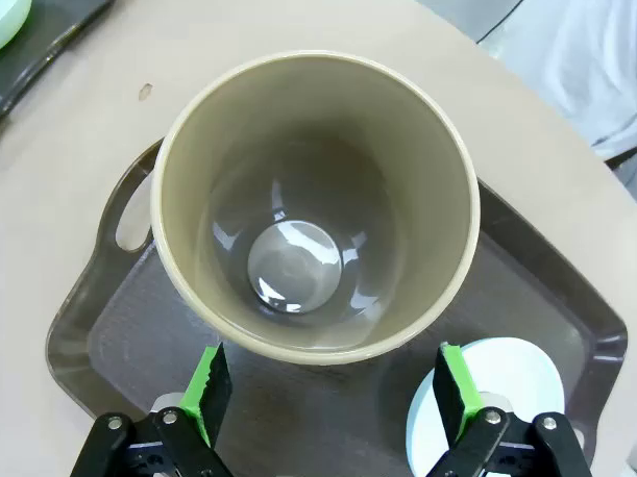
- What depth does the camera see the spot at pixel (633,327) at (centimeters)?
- 27.5 centimeters
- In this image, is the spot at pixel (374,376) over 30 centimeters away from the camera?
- Nope
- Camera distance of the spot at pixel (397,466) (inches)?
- 9.0 inches
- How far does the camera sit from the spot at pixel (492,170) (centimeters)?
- 28.4 centimeters
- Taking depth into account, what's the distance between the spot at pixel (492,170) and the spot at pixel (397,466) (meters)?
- 0.239 meters
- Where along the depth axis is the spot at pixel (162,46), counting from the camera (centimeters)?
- 27.6 centimeters
